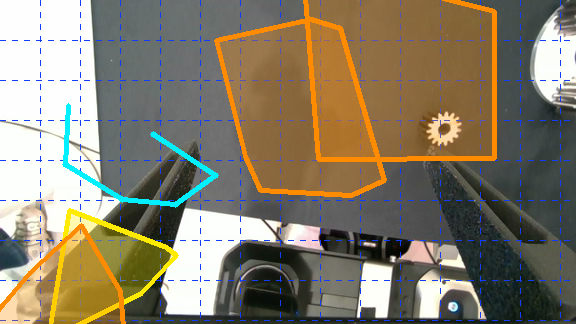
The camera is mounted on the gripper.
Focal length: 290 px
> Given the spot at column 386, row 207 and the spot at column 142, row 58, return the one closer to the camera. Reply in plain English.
Between the spot at column 386, row 207 and the spot at column 142, row 58, the one closer to the camera is the spot at column 142, row 58.
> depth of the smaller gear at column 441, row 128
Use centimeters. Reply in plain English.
The smaller gear at column 441, row 128 appears at a camera distance of 36.5 cm.
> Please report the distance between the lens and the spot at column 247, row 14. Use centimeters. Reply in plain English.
Seen from the camera, the spot at column 247, row 14 lies at a depth of 33.6 cm.
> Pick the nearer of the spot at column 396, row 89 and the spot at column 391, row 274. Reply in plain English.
Of the two, the spot at column 396, row 89 and the spot at column 391, row 274, the one nearest the camera is the spot at column 396, row 89.
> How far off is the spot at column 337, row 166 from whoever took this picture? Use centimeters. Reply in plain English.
The spot at column 337, row 166 lies at roughly 39.7 cm from the camera.
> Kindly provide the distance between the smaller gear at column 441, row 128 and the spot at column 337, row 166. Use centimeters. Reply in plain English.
Going straight from the smaller gear at column 441, row 128 to the spot at column 337, row 166 covers 13.8 cm.
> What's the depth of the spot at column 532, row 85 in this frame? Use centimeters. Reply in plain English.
Along the camera's viewing axis, the spot at column 532, row 85 is 36.3 cm out.
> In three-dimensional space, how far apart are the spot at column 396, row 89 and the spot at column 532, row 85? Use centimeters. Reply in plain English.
The distance from the spot at column 396, row 89 to the spot at column 532, row 85 is 17.1 cm.
